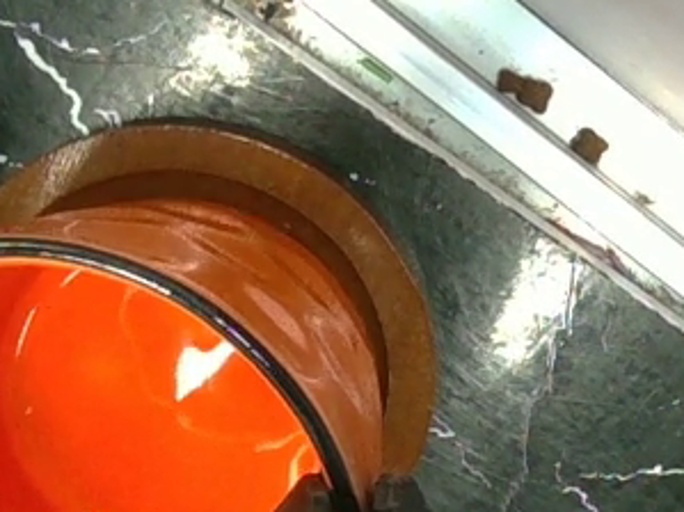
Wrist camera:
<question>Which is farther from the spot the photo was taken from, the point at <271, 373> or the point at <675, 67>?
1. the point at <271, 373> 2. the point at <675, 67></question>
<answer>2.</answer>
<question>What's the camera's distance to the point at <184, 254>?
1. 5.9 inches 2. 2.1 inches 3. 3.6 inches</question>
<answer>1.</answer>
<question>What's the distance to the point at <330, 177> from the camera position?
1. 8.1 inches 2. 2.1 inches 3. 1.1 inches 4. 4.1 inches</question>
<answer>1.</answer>
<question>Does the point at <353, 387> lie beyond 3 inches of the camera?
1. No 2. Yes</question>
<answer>2.</answer>
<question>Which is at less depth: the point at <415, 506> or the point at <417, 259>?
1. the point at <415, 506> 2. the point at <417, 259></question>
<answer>1.</answer>
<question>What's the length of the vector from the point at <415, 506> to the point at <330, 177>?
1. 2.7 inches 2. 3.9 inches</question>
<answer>2.</answer>
